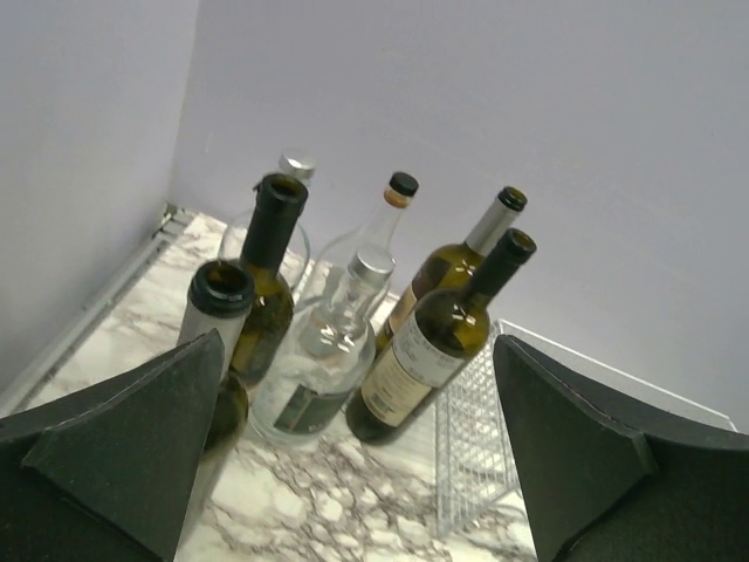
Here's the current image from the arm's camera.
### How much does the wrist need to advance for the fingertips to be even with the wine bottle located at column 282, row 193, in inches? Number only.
5.8

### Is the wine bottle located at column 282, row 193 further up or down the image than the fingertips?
up

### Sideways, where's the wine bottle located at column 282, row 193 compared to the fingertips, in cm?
left by 5.3

